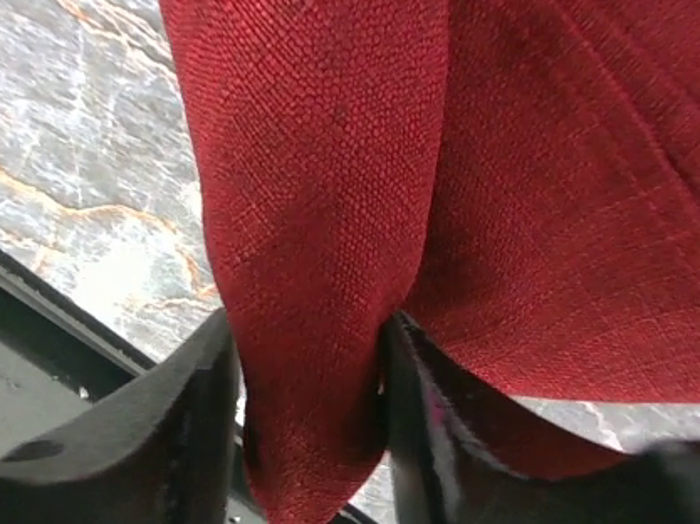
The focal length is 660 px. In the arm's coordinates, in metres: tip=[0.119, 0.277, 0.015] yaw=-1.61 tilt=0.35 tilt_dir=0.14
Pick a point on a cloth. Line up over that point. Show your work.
Cloth: pixel (519, 78)
Going straight down, the gripper lands at: (309, 321)
Gap right in the picture ≈ 0.039 m
Gap up in the picture ≈ 0.057 m
Picture right, in the arm's axes = (cos(yaw), sin(yaw)) = (cos(-1.61), sin(-1.61)) = (-0.039, -0.999)
Picture up, in the arm's axes = (-sin(yaw), cos(yaw)) = (0.999, -0.039)
Move = gap right × picture right + gap up × picture up = 0.039 × (-0.039, -0.999) + 0.057 × (0.999, -0.039) = (0.055, -0.041) m
Target = tip + move = (0.119, 0.277) + (0.055, -0.041) = (0.174, 0.236) m
Distance to move = √(0.055² + (-0.041)²) = 0.069 m
Lined up to begin with (within 0.02 m)? 0.069 ≥ 0.02, so no
